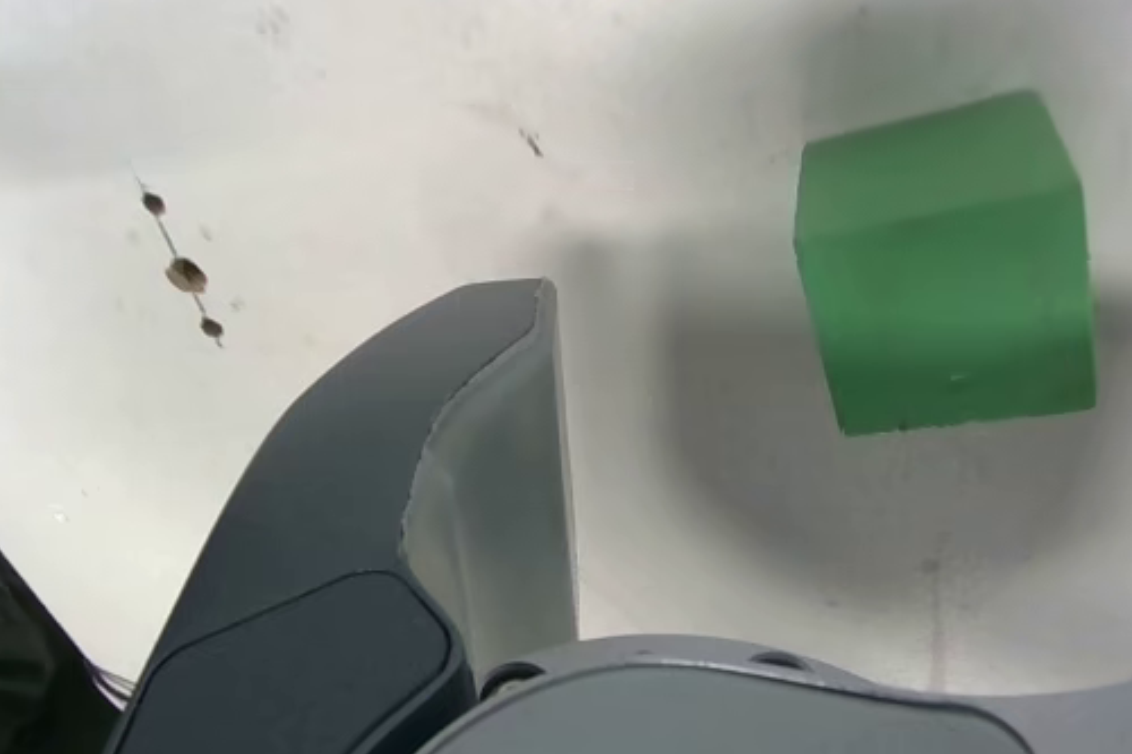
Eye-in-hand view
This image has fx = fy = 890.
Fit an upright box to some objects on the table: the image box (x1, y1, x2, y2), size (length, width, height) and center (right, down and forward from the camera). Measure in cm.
- green cube: [795, 93, 1096, 435]; [4.0, 3.9, 4.1]; [6.4, -2.1, 15.3] cm

